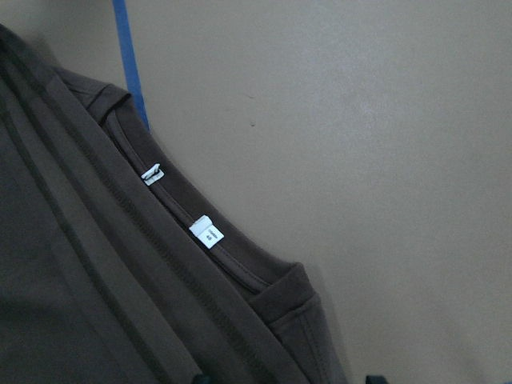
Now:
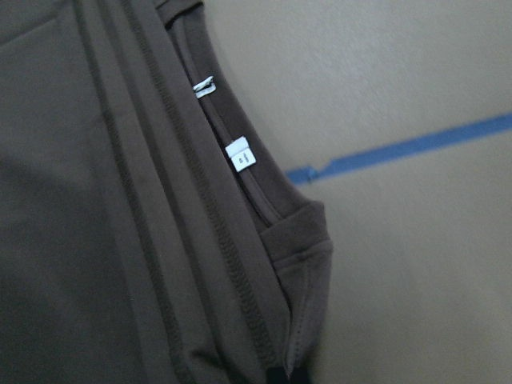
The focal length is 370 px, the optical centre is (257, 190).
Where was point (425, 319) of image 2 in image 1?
out of view
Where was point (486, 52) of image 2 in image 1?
out of view
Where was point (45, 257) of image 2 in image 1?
out of view
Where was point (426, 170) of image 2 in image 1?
out of view
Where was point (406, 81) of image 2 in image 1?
out of view
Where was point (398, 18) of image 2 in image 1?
out of view
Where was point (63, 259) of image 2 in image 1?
out of view
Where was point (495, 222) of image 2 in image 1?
out of view
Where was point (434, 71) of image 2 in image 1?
out of view
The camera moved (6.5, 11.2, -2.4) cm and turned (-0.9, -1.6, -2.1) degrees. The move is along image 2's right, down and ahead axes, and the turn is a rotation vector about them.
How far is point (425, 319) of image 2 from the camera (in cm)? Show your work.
Match in image 1: out of view, so can't triangulate
Depth by eye ≈ 17.9 cm
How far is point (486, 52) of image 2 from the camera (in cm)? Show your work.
Match in image 1: out of view, so can't triangulate
Depth by eye ≈ 21.4 cm
